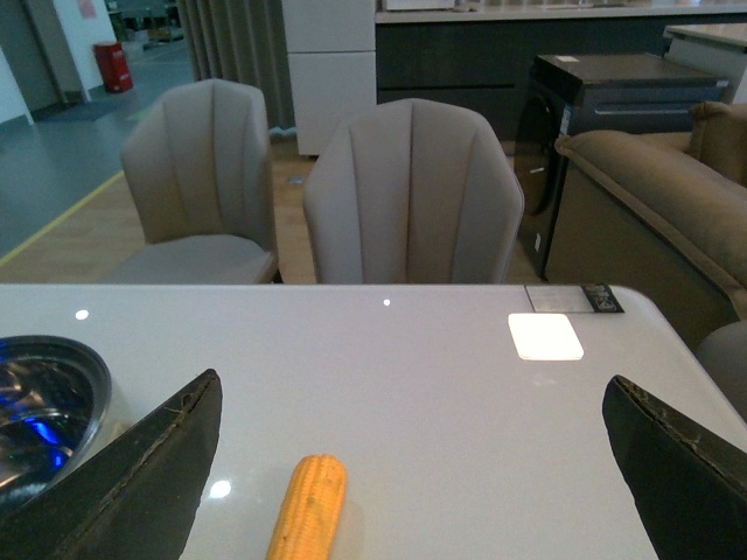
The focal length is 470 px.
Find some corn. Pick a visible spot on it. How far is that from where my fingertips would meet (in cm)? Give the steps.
Where the fingertips would meet: pixel (410, 390), depth ≈ 10.0 cm
Corn: pixel (307, 522), depth ≈ 36.8 cm
Ahead = object depth - fingertip depth = 36.8 - 10.0 = 26.8 cm
Right of the fingertips ≈ -6.1 cm
Down from the fingertips ≈ 16.6 cm
Total distance = √(ahead² + right² + down²) = √(26.8² + (-6.1)² + 16.6²) = 32.1 cm
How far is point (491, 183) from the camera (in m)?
0.939
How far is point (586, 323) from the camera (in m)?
0.701
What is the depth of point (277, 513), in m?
0.431
